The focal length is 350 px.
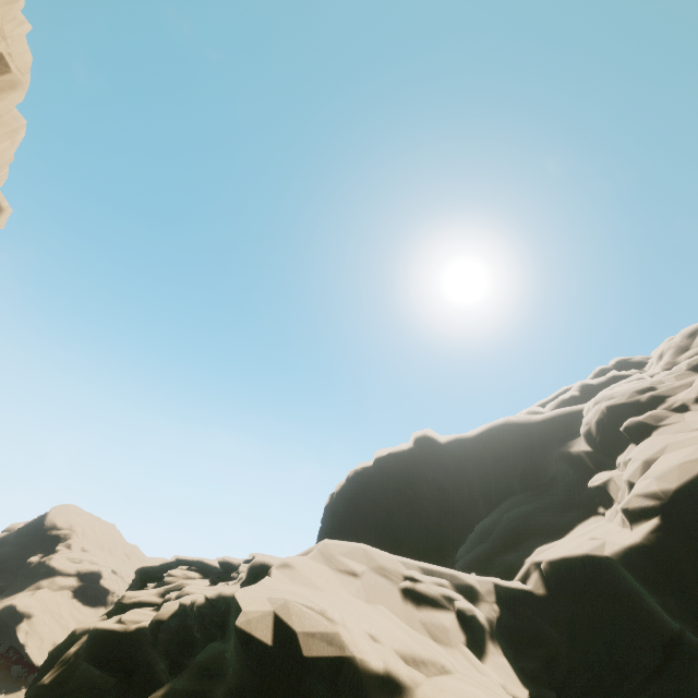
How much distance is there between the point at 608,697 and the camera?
8.95 meters

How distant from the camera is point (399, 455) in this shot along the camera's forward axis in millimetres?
32406

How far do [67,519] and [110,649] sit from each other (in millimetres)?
77471

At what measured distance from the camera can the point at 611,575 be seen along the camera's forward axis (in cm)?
1105

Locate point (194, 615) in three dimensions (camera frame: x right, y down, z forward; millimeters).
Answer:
(-4139, 7151, 9359)

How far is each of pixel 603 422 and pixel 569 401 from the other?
1112 cm

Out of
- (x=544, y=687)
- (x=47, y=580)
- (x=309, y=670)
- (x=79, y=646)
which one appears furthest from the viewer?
(x=47, y=580)

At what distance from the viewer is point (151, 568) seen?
2002cm

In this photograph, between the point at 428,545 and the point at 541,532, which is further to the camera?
the point at 428,545

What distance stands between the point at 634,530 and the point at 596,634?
3.13 meters

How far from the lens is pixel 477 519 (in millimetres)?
26688

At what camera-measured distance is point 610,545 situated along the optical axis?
36.9 feet

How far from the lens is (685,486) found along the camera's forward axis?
34.6ft

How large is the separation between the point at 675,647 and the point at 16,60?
4114 centimetres

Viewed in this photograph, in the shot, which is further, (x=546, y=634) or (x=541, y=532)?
(x=541, y=532)

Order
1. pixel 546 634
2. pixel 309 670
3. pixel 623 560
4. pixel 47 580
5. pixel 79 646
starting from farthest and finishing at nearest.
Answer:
pixel 47 580, pixel 79 646, pixel 546 634, pixel 623 560, pixel 309 670

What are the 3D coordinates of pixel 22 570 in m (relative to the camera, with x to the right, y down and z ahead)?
(-54.08, 36.75, 57.78)

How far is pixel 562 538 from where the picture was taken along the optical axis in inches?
559

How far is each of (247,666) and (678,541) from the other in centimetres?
1145

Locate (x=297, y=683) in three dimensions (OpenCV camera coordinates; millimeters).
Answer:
(-684, 4411, 4605)

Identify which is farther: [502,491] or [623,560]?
[502,491]

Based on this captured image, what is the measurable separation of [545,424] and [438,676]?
22.8m

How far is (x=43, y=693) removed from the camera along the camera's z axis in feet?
41.6
